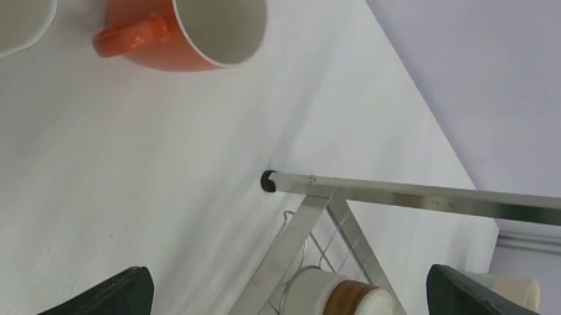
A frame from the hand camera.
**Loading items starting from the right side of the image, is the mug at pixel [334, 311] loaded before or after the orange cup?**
before

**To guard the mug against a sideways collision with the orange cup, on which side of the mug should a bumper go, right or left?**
left

